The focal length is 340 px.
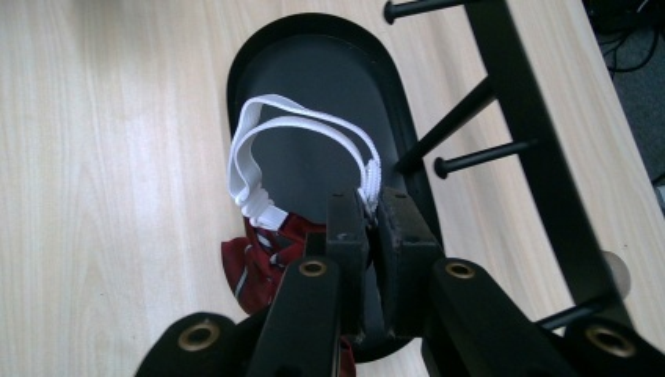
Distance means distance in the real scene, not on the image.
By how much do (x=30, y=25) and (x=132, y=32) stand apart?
89 mm

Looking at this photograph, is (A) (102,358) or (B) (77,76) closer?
(A) (102,358)

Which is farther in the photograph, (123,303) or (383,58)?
(383,58)

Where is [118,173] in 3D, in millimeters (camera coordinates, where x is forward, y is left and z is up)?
(295, 186, 13)

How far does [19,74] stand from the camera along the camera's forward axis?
0.304 meters

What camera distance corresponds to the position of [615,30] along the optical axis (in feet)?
3.788

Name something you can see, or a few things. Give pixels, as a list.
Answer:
- red cloth [259,259]

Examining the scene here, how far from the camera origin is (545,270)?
0.312 m

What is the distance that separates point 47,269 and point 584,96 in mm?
527

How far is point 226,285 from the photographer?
0.284 meters

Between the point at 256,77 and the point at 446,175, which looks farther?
the point at 256,77

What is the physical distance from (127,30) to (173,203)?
0.576ft

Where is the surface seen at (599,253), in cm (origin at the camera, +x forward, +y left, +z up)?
(11.8, -9.3, -2.3)

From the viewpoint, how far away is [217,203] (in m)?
0.297

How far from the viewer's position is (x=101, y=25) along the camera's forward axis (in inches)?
12.64

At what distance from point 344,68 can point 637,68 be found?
4.478 ft

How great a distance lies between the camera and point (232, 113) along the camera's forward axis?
0.307 m

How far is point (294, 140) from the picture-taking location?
312 mm
